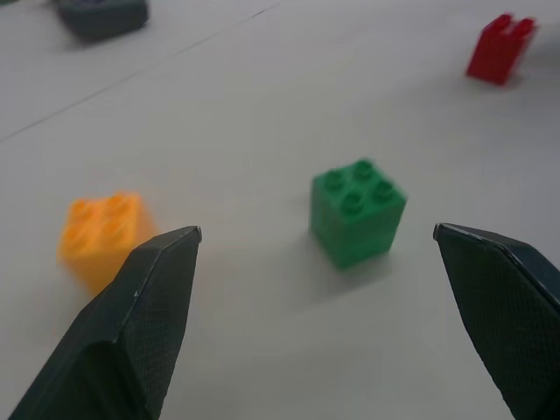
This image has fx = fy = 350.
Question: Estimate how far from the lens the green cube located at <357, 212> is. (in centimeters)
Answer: About 13.8 centimeters from the camera.

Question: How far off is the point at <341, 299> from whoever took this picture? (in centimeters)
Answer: Estimated at 14.4 centimeters.

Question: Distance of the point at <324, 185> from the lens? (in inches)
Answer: Looks like 5.9 inches.

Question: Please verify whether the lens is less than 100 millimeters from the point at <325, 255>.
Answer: no

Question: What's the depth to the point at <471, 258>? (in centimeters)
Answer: That's 8.3 centimeters.

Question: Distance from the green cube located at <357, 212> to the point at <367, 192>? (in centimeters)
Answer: approx 1.2 centimeters

